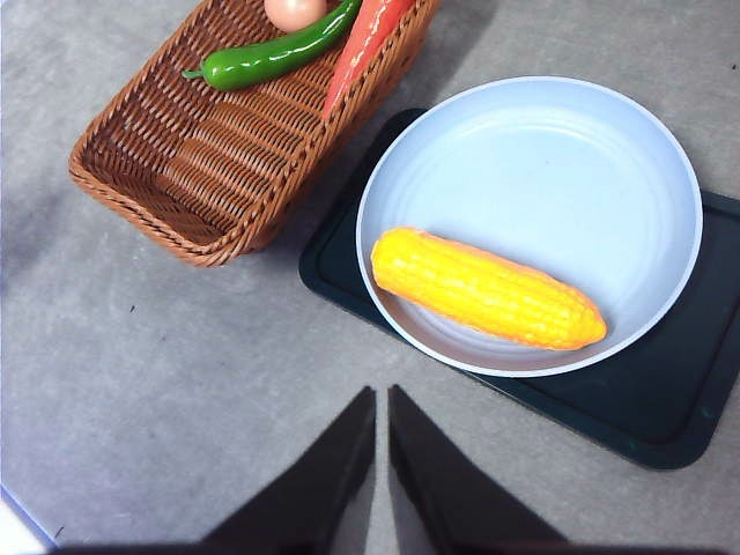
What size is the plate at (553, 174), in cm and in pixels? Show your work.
Actual size: about 19.4 cm
Edges: (357, 226), (701, 226)
Size in pixels = 701 - 357 = 344 px
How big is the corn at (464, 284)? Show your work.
Actual size: about 13.5 cm
Edges: (372, 251), (605, 335)
Size in pixels = sqrt((605 - 372)^2 + (335 - 251)^2) = 248 px
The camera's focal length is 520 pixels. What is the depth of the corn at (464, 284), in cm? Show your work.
Depth = focal length * actual size / size in pixels = 520 * 13.5 / 248 = 28.3 cm
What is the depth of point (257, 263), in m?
0.386
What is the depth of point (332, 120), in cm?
33.5
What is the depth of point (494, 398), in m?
0.301
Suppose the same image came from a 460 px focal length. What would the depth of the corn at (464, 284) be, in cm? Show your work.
Depth = focal length * actual size / size in pixels = 460 * 13.5 / 248 = 25.0 cm
